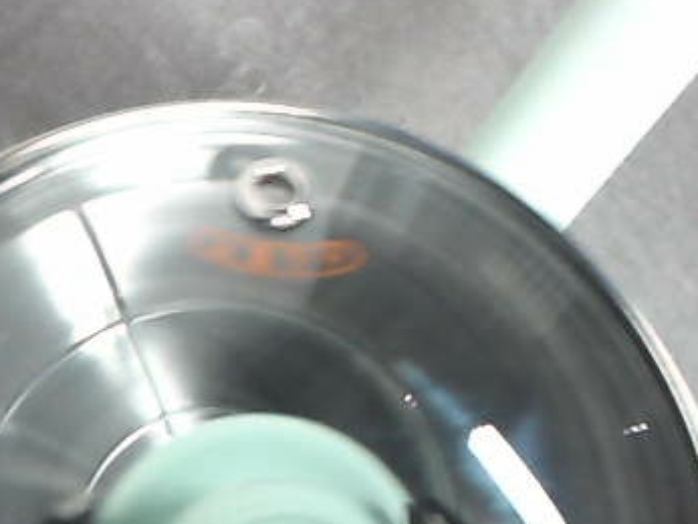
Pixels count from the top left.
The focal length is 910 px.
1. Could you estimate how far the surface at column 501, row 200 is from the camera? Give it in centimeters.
16
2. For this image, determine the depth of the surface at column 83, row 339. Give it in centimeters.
17
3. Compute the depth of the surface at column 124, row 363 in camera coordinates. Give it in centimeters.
17
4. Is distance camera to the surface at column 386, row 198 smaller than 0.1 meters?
no
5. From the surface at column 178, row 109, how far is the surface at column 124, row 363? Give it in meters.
0.05
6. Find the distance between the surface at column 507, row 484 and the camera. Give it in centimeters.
18
